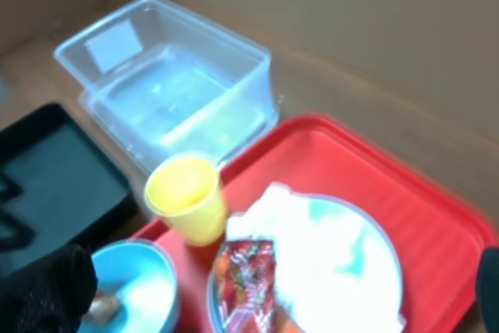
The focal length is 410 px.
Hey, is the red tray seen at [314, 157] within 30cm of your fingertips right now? No
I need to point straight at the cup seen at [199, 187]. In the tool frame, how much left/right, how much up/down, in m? Left by 0.095m; down by 0.188m
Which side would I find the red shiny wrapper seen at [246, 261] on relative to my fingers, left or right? Left
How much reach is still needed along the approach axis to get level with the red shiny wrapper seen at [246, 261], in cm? 21.5cm
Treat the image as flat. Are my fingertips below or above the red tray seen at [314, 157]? Below
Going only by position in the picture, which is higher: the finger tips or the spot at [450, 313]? The finger tips
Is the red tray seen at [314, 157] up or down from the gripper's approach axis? Down
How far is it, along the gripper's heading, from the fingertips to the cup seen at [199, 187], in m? 0.307m
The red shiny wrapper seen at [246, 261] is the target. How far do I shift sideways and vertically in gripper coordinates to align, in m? Left by 0.035m; down by 0.207m
